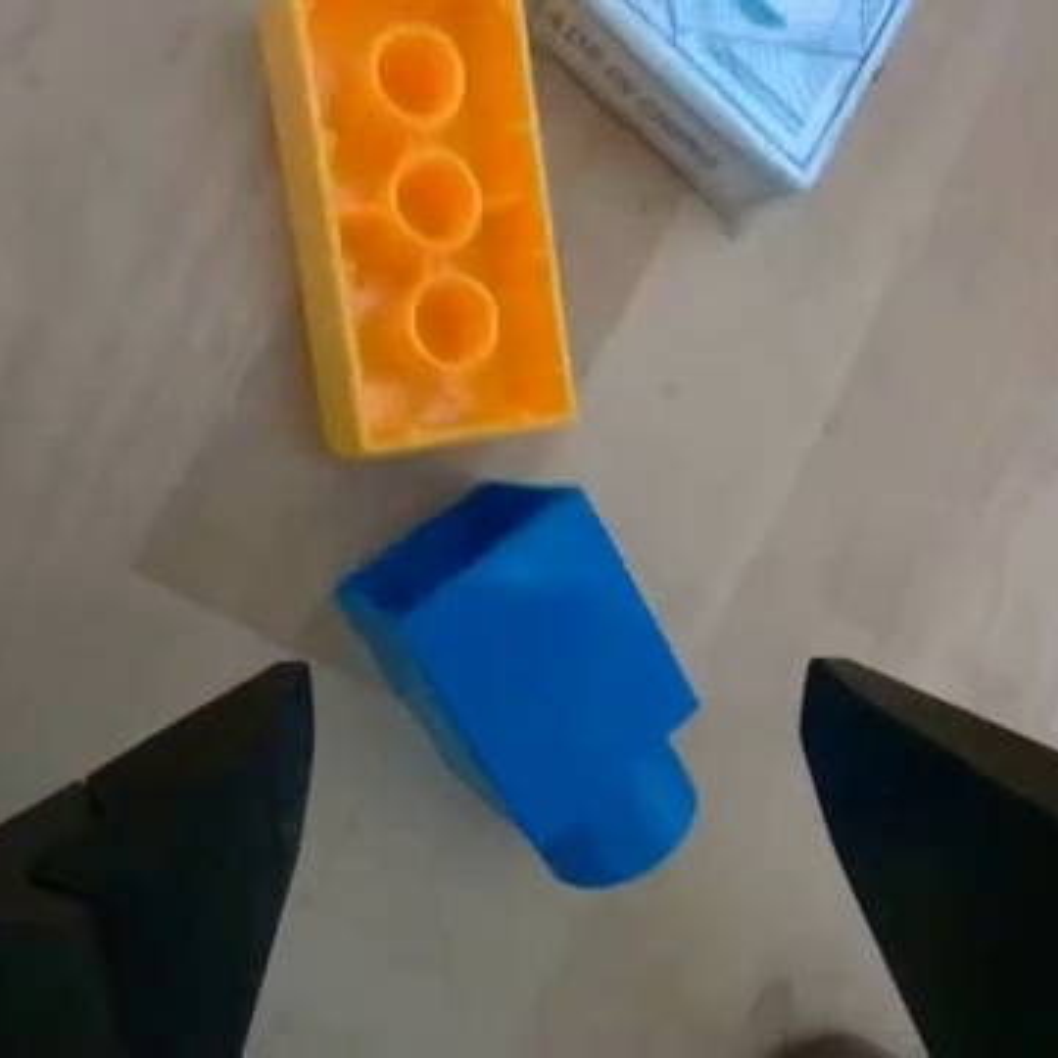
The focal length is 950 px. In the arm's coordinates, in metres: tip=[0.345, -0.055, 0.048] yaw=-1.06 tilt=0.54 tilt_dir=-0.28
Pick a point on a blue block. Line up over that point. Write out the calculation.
Blue block: at (530, 683)
Spot straight below the gripper: (498, 680)
Error right in the picture ≈ 0.005 m
Error up in the picture ≈ -0.001 m
Picture right, in the arm's axes = (cos(yaw), sin(yaw)) = (cos(-1.06), sin(-1.06)) = (0.489, -0.872)
Picture up, in the arm's axes = (-sin(yaw), cos(yaw)) = (0.872, 0.489)
Move = error right · picture right + error up · picture up = 0.005 · (0.489, -0.872) + (-0.001) · (0.872, 0.489) = (0.002, -0.005) m
Goal = tip + move = (0.345, -0.055) + (0.002, -0.005) = (0.347, -0.060) m
Distance to move = √(0.002² + (-0.005)²) = 0.005 m
Lined up to begin with (within 0.02 m)? 0.005 < 0.02, so yes
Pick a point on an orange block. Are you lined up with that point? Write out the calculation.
Orange block: at (412, 218)
Spot straight below the gripper: (498, 680)
Error right in the picture ≈ -0.009 m
Error up in the picture ≈ 0.061 m
Picture right, in the arm's axes = (cos(yaw), sin(yaw)) = (cos(-1.06), sin(-1.06)) = (0.489, -0.872)
Picture up, in the arm's axes = (-sin(yaw), cos(yaw)) = (0.872, 0.489)
Move = error right · picture right + error up · picture up = -0.009 · (0.489, -0.872) + 0.061 · (0.872, 0.489) = (0.049, 0.038) m
Goal = tip + move = (0.345, -0.055) + (0.049, 0.038) = (0.394, -0.017) m
Distance to move = √(0.049² + 0.038²) = 0.062 m
Lined up (within 0.02 m)? 0.062 ≥ 0.02, so no
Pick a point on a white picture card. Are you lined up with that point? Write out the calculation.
White picture card: at (739, 72)
Spot straight below the gripper: (498, 680)
Error right in the picture ≈ 0.045 m
Error up in the picture ≈ 0.092 m
Picture right, in the arm's axes = (cos(yaw), sin(yaw)) = (cos(-1.06), sin(-1.06)) = (0.489, -0.872)
Picture up, in the arm's axes = (-sin(yaw), cos(yaw)) = (0.872, 0.489)
Move = error right · picture right + error up · picture up = 0.045 · (0.489, -0.872) + 0.092 · (0.872, 0.489) = (0.102, 0.006) m
Goal = tip + move = (0.345, -0.055) + (0.102, 0.006) = (0.447, -0.049) m
Distance to move = √(0.102² + 0.006²) = 0.102 m
Lined up (within 0.02 m)? 0.102 ≥ 0.02, so no
